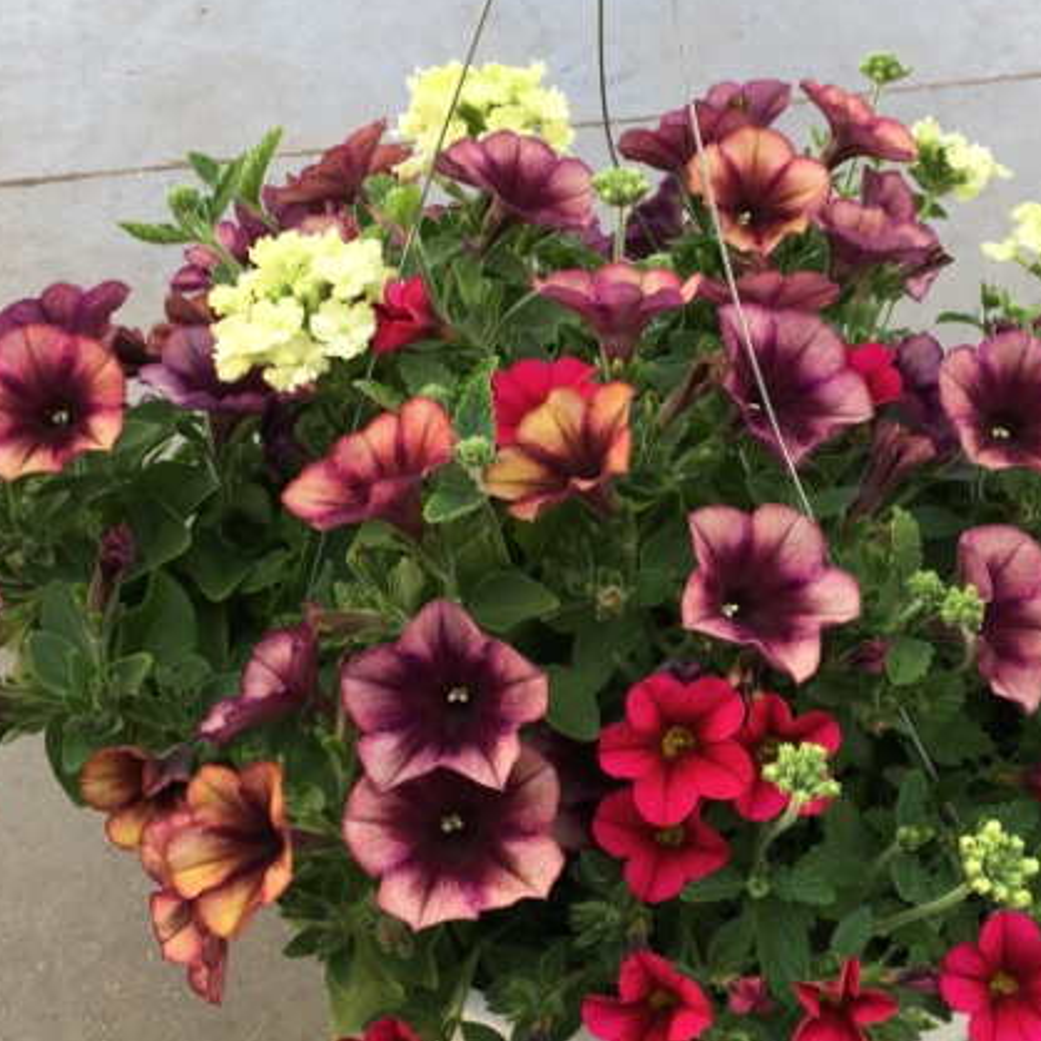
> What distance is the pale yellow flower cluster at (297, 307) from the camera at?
31.1 in
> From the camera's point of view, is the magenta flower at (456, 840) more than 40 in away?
no
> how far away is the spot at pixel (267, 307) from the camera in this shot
31.0 in
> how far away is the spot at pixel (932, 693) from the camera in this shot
31.6 in
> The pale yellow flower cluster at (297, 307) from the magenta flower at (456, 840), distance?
7.5 in
